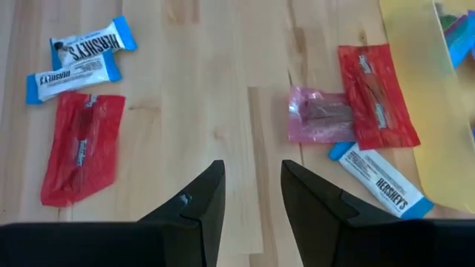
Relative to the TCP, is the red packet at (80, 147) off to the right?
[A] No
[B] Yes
A
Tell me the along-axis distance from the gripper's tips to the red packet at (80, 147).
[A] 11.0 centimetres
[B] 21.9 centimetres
A
